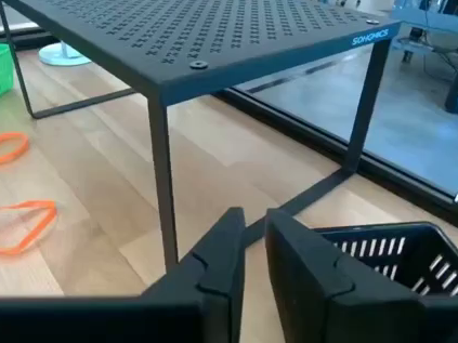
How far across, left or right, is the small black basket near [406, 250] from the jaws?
Right by 11.3 cm.
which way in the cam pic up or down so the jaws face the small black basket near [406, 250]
Down.
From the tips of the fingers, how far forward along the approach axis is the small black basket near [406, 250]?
About 11.0 cm.
